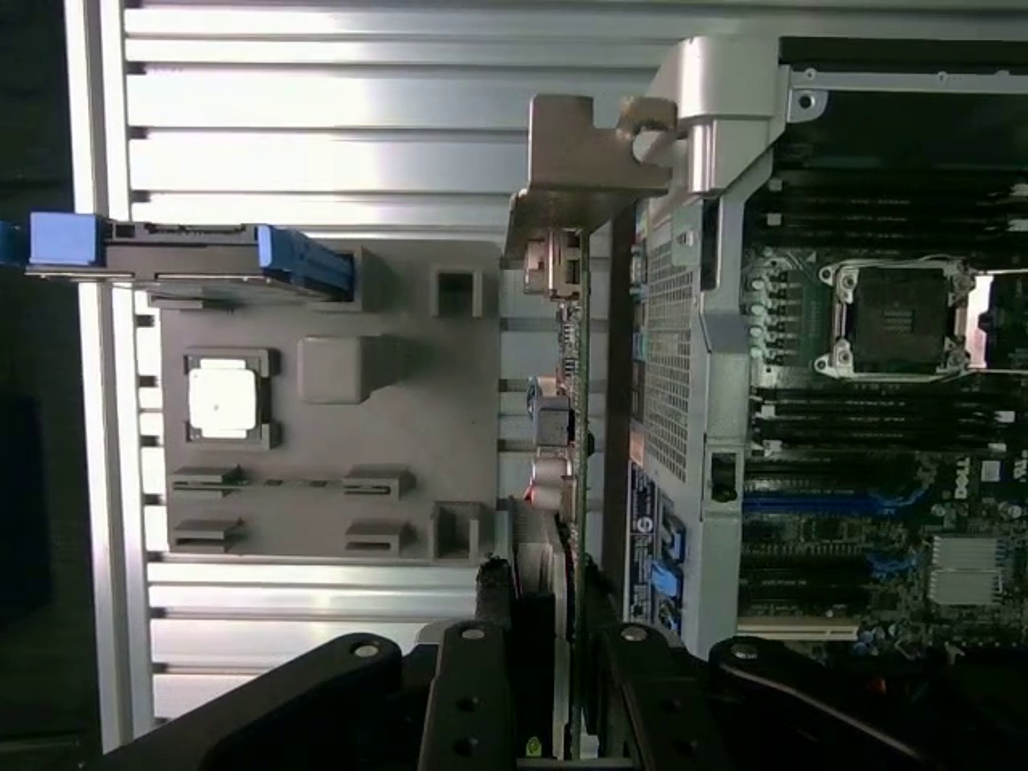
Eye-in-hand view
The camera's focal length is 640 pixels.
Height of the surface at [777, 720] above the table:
32.7 cm
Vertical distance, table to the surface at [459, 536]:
1.9 cm
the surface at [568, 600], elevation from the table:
29.1 cm
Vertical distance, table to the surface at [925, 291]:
1.8 cm
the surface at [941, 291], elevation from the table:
1.9 cm
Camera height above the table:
41.6 cm
